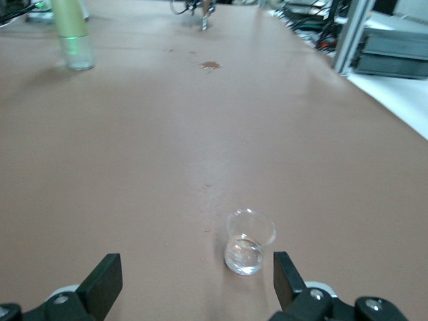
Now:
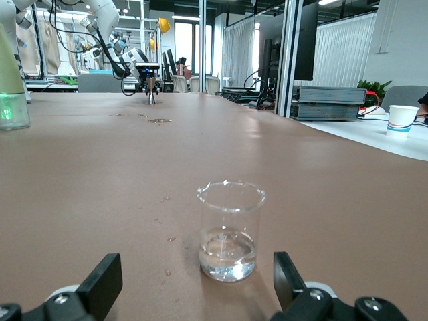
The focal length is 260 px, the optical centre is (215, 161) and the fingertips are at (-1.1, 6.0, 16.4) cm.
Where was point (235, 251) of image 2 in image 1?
[248, 254]
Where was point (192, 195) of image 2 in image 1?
[230, 184]
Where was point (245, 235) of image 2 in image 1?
[257, 245]
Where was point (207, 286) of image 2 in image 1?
[227, 275]
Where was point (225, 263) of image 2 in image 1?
[240, 262]
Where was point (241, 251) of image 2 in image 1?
[252, 255]
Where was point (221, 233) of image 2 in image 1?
[240, 240]
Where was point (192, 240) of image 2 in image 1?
[223, 234]
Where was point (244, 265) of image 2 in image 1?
[252, 267]
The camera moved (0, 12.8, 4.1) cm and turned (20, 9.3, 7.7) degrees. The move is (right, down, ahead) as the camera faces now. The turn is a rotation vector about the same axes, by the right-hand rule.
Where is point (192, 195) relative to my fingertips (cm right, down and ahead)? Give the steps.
Same point in image 1: (230, 184)
Lens distortion: small
Corrected for the turn = (230, 184) rotated by (-20, -9.3, -7.7) degrees = (197, 283)
Disparity in y = 283 − 195 = 88 px
Pixels from centre = 283 − 161 = 122 px
Depth = (focal length × move down − pixels from centre × move ahead) / disparity = (260 × 12.8 − 122 × 4.1) / 88 = (3328 − 500.2) / 88 = 2827.8 / 88 = 32.1 cm
Right of the camera = (x − centre x) × depth / focal length = (192 − 215) × 32.1 / 260 = -2.8 cm
Down from the camera = (y − centre y) × depth / focal length = (195 − 161) × 32.1 / 260 = 4.2 cm
Offset = (right, down, depth) − fingertips = (-2.8, 4.2, 32.1) − (-1.1, 6.0, 16.4) = (-1.7, -1.8, 15.7) cm
Between the fingers? no
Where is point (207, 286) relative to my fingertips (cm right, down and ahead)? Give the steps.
Same point in image 1: (227, 275)
Lens distortion: small
Corrected for the turn = (227, 275) rotated by (-20, -9.3, -7.7) degrees = (208, 409)
Disparity in y = 409 − 286 = 123 px
Pixels from centre = 409 − 161 = 248 px
Depth = (focal length × move down − pixels from centre × move ahead) / disparity = (260 × 12.8 − 248 × 4.1) / 123 = (3328 − 1016.8) / 123 = 2311.2 / 123 = 18.8 cm
Right of the camera = (x − centre x) × depth / focal length = (207 − 215) × 18.8 / 260 = -0.6 cm
Down from the camera = (y − centre y) × depth / focal length = (286 − 161) × 18.8 / 260 = 9.0 cm
Offset = (right, down, depth) − fingertips = (-0.6, 9.0, 18.8) − (-1.1, 6.0, 16.4) = (0.5, 3.0, 2.4) cm
Between the fingers? no
